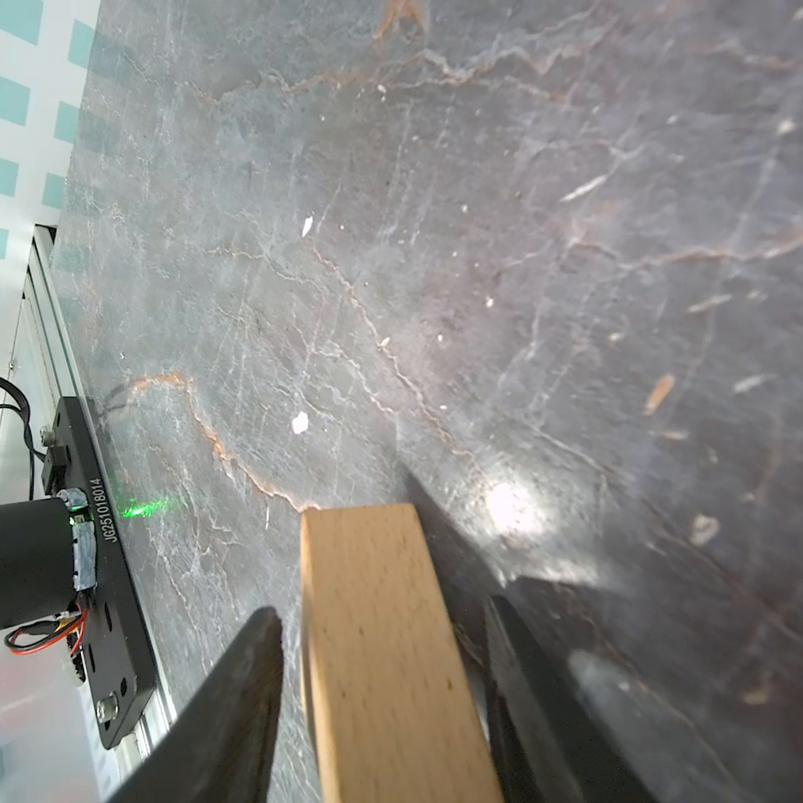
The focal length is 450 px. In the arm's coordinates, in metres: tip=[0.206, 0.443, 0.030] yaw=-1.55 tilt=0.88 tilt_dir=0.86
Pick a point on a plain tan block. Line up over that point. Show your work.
Plain tan block: at (389, 646)
Where the gripper would land: (383, 645)
Gap right in the picture ≈ 0.012 m
Gap up in the picture ≈ 0.007 m
Picture right, in the arm's axes = (cos(yaw), sin(yaw)) = (cos(-1.55), sin(-1.55)) = (0.021, -1.000)
Picture up, in the arm's axes = (-sin(yaw), cos(yaw)) = (1.000, 0.021)
Move = gap right × picture right + gap up × picture up = 0.012 × (0.021, -1.000) + 0.007 × (1.000, 0.021) = (0.007, -0.012) m
Target = tip + move = (0.206, 0.443) + (0.007, -0.012) = (0.213, 0.431) m
Distance to move = √(0.007² + (-0.012)²) = 0.014 m
Lined up already (within 0.02 m)? 0.014 < 0.02, so yes
